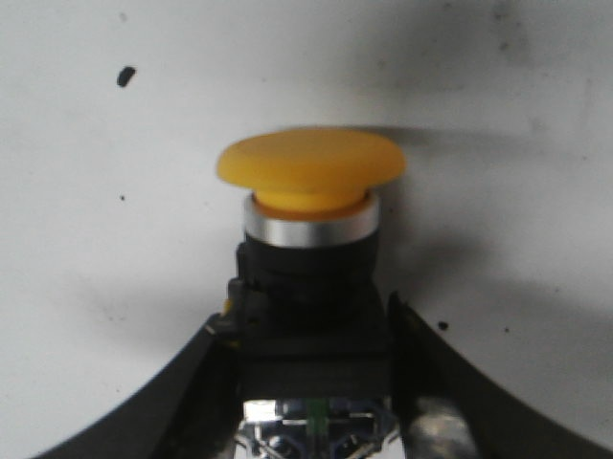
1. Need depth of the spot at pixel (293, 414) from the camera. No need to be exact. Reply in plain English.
I'd estimate 11 centimeters.
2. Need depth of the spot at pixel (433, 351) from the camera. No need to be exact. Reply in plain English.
I'd estimate 9 centimeters.
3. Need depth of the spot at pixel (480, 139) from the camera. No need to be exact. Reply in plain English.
I'd estimate 12 centimeters.
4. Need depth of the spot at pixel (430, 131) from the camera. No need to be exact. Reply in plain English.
I'd estimate 12 centimeters.
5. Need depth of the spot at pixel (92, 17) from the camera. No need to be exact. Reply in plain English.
I'd estimate 12 centimeters.
